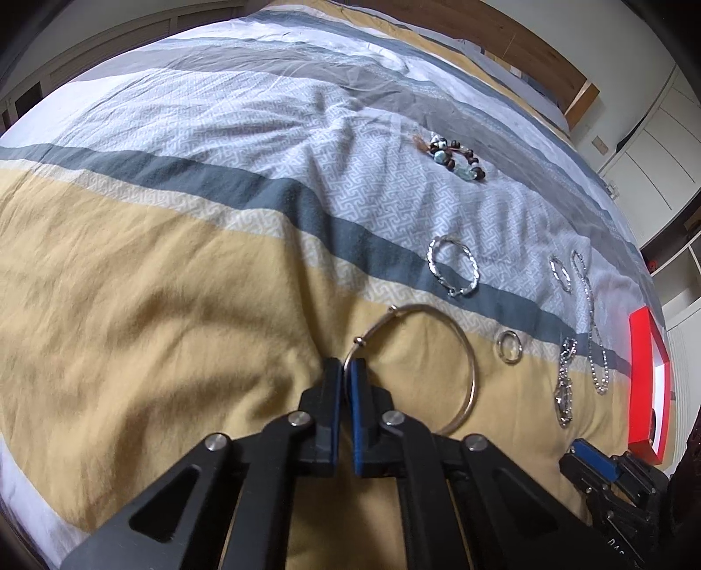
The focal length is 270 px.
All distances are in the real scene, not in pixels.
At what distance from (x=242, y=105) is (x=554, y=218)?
0.361 m

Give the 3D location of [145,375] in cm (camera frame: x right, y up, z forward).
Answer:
(-7.8, -3.1, 7.9)

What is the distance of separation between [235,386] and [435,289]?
111 millimetres

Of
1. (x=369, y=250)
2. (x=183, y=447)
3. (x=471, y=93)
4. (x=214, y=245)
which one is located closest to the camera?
(x=183, y=447)

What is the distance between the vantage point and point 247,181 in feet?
0.426

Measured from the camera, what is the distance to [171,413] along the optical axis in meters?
0.077

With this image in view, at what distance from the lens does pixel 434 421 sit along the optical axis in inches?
4.17

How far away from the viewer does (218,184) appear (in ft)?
0.411

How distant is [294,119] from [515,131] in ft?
1.660

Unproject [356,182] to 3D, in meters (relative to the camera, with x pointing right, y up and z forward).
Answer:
(0.006, 0.072, 0.161)

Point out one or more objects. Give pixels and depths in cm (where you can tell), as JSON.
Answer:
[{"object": "thin bangle", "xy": [456, 351]}, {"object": "bedspread", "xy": [132, 307], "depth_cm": 8.8}]

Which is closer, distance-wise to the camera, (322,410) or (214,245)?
(322,410)

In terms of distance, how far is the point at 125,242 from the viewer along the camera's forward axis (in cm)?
9.8

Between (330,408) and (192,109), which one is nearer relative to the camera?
(330,408)

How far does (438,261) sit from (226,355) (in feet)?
0.406

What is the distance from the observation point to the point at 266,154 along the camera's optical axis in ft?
0.476

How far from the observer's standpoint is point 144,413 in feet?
0.239

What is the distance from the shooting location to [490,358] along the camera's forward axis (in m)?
0.134
